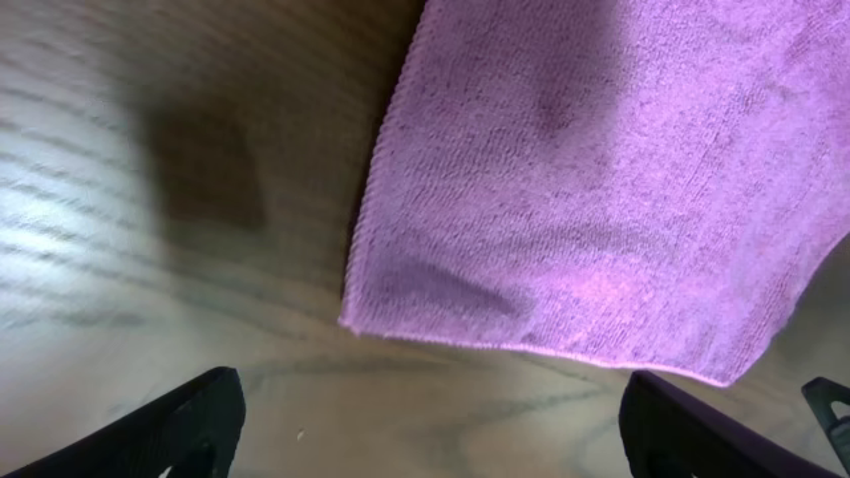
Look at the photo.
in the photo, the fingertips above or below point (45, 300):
Below.
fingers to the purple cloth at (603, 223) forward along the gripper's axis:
0.095 m.
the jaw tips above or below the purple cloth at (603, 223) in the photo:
Below.
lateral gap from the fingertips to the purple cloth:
Right 0.074 m.
